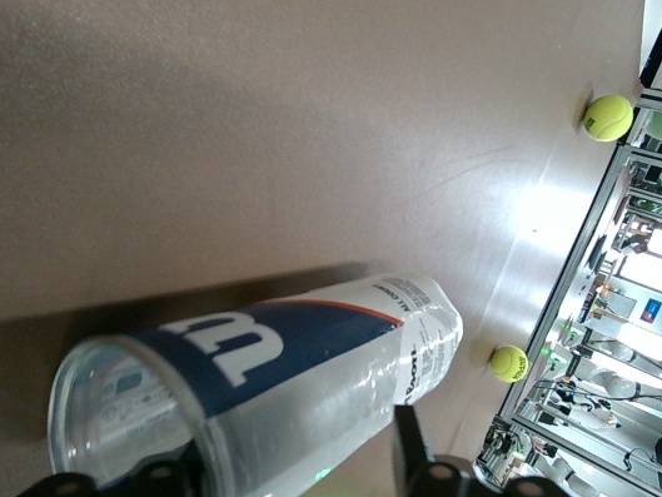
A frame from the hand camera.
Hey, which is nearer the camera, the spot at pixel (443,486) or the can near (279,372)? The spot at pixel (443,486)
